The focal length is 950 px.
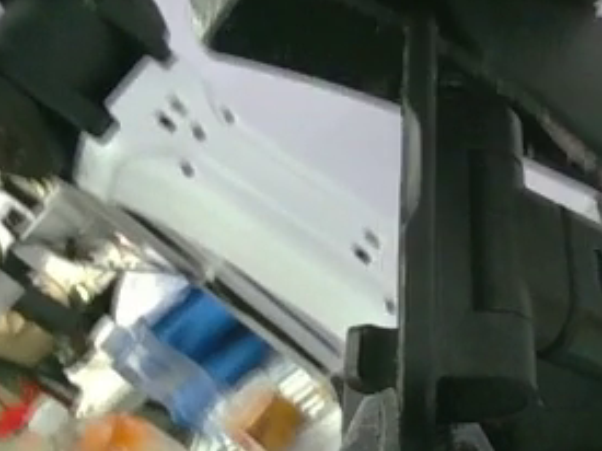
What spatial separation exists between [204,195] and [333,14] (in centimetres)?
26.1

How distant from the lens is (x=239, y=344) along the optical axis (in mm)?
1102

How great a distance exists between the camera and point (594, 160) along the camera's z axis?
0.166 metres

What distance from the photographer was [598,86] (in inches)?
7.18

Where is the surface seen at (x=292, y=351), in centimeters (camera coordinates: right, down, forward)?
(-0.5, 11.5, 86.5)

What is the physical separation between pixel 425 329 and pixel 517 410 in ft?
0.057

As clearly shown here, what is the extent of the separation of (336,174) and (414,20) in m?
0.628

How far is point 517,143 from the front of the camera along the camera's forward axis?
0.449 ft

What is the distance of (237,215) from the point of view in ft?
1.379

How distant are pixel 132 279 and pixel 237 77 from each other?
491mm

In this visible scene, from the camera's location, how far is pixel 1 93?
15.86 inches

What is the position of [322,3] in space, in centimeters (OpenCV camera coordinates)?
(0.4, -3.6, 16.1)

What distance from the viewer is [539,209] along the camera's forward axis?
0.135 meters

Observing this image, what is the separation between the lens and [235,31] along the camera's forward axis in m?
0.164

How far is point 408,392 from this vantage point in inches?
4.47

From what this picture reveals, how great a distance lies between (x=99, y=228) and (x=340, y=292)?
41.1 cm

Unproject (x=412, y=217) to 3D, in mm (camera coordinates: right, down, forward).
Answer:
(15, -1, 123)
